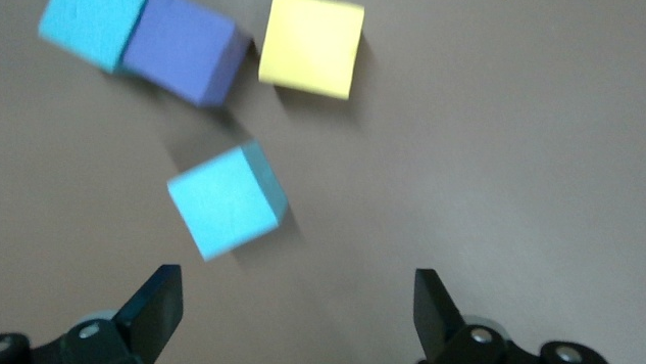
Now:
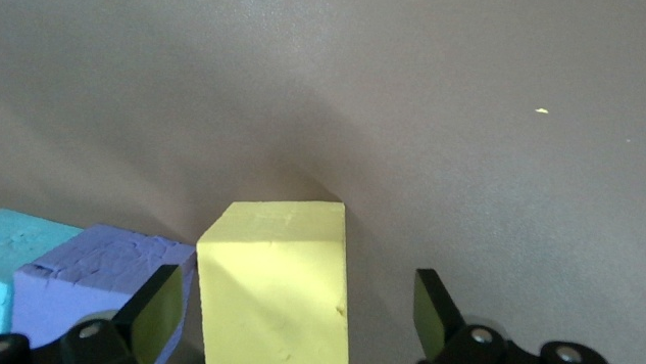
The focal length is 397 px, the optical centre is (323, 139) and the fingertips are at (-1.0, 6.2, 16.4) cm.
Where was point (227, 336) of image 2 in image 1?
[276, 54]
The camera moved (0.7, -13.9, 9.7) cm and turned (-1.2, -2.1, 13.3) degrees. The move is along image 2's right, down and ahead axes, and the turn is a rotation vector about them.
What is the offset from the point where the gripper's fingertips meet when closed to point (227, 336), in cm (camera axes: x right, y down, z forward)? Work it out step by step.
Same point in image 1: (276, 54)
Lens distortion: small
Without the rotation = (276, 54) rotated by (1.2, 2.1, -13.3) degrees = (271, 57)
Shift in y = 57 - 336 = -279 px
Pixels from centre = 57 - 139 = -82 px
Depth = (focal length × move down - pixels from centre × move ahead) / shift = (397 × (-13.9) - (-82) × 9.7) / (-279) = (-5518.3 - (-795.4)) / (-279) = -4722.9 / (-279) = 16.9 cm
Right of the camera ≈ -4.2 cm
Down from the camera ≈ 8.5 cm
Offset = (right, down, depth) - fingertips = (-4.2, 8.5, 16.9) - (-1.0, 6.2, 16.4) = (-3.2, 2.3, 0.5) cm
If I closed now, would that point be between the fingertips? no
